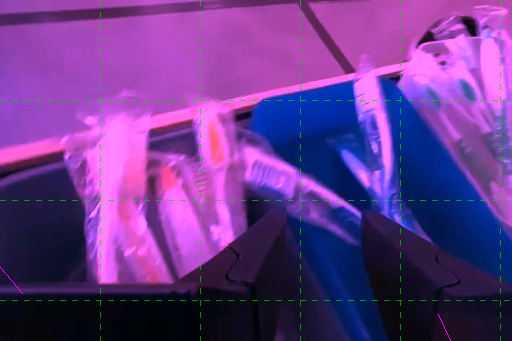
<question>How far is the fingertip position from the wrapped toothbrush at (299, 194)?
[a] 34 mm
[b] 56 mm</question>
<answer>b</answer>
